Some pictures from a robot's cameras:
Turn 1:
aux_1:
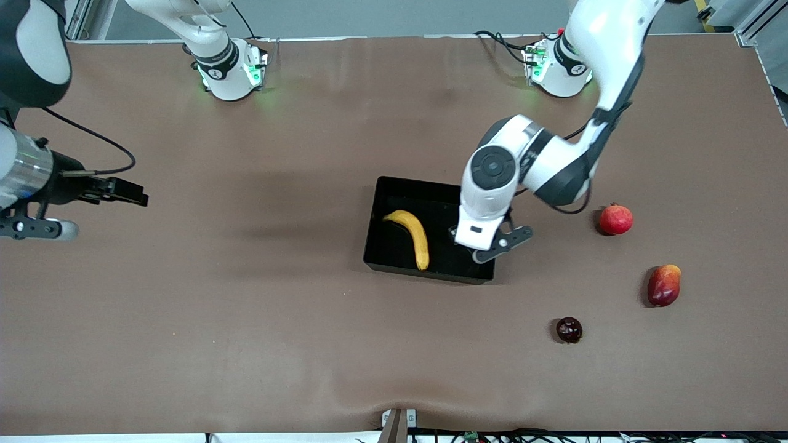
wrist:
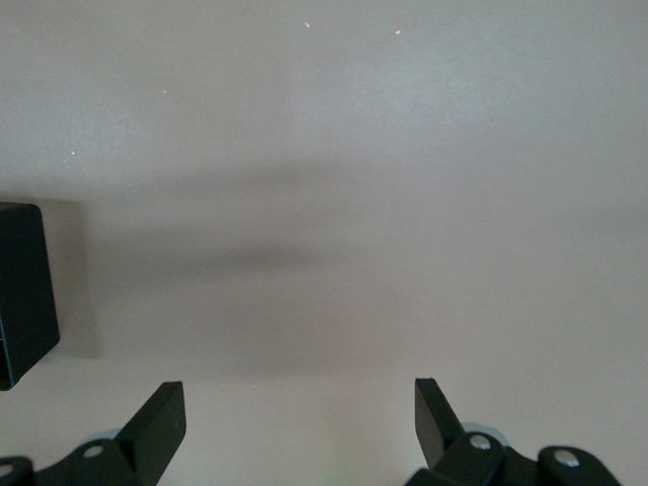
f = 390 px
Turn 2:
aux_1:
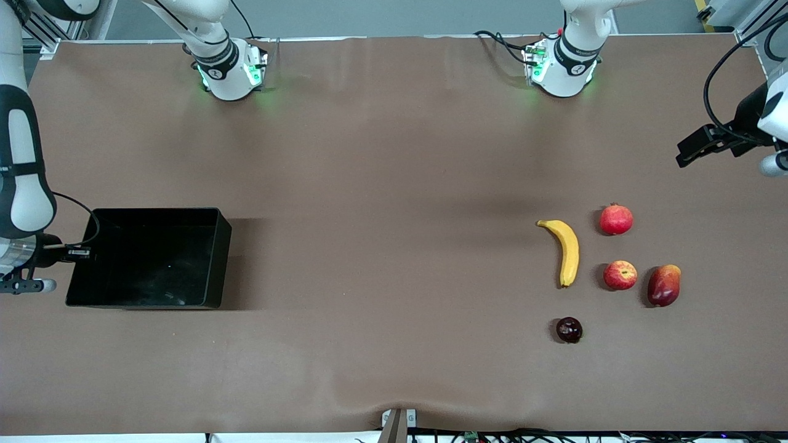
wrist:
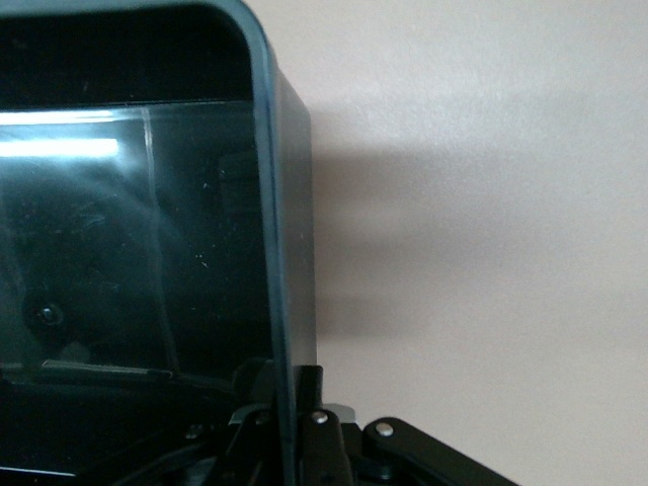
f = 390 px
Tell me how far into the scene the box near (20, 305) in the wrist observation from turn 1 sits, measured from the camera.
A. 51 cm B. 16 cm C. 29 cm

A

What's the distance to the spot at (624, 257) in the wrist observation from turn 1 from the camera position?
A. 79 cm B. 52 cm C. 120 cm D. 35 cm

B

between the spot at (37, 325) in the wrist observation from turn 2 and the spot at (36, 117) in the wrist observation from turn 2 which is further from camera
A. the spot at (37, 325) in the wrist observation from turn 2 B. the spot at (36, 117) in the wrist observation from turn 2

A

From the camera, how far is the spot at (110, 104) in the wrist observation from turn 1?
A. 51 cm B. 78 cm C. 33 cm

A

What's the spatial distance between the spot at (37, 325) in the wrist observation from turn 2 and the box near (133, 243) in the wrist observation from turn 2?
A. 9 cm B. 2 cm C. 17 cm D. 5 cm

A

